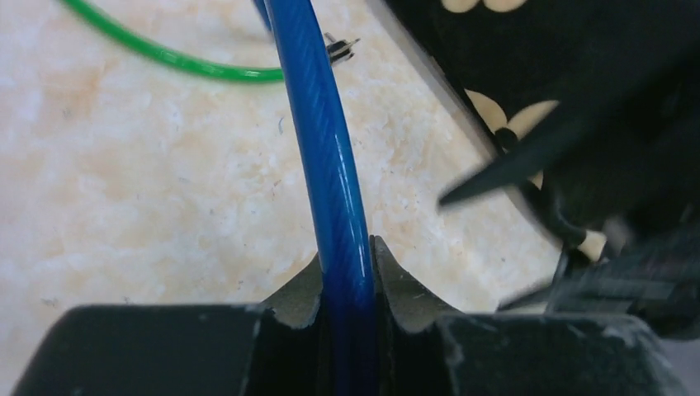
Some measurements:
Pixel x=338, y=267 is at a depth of 79 millimetres.
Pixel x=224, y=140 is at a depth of 291 millimetres.
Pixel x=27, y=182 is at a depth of 209 millimetres.
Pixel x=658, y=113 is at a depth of 149 millimetres.
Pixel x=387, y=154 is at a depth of 394 millimetres.
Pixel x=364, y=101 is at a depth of 406 millimetres.
